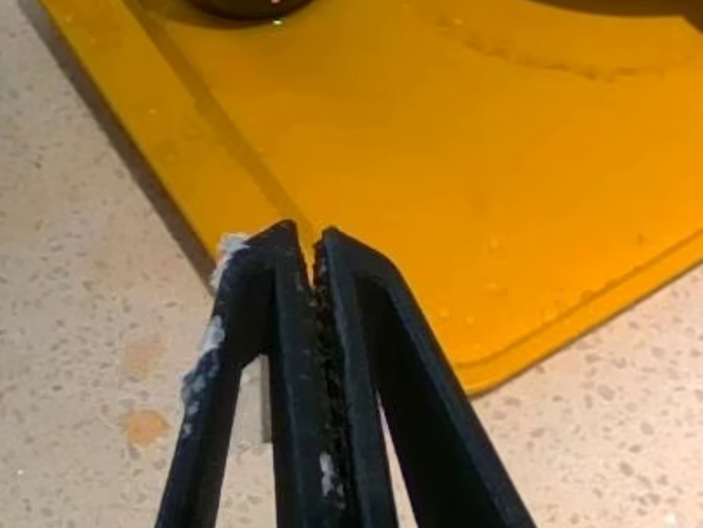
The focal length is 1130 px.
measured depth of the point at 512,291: 38.0 centimetres
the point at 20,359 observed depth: 37.2 centimetres
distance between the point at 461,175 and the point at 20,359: 16.6 centimetres
